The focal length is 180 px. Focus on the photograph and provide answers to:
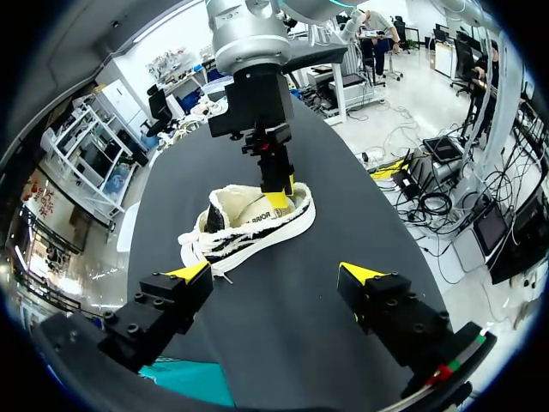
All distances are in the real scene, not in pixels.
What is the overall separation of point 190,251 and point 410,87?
2930 mm

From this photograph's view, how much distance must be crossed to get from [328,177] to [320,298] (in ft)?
0.72

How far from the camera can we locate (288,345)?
0.20m

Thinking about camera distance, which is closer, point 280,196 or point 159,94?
point 280,196

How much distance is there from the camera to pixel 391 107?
147.9 centimetres

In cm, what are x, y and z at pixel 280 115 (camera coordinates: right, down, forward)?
(0.5, -9.4, 18.1)

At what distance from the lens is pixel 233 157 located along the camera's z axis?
0.47 metres

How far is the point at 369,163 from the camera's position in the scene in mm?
1190

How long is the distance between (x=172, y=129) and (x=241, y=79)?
166.4 centimetres

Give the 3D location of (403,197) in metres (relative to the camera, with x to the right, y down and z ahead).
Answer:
(0.761, -0.024, 0.892)

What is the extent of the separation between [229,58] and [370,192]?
0.971 feet

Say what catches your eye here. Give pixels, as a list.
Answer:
- shoe (250, 225)

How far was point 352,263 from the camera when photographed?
0.24 metres

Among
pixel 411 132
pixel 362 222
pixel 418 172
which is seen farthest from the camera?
pixel 411 132

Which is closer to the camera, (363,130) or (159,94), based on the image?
(363,130)

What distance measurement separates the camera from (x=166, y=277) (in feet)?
0.26

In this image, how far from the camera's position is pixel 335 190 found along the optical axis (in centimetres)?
31.7

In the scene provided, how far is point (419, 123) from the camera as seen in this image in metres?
1.26
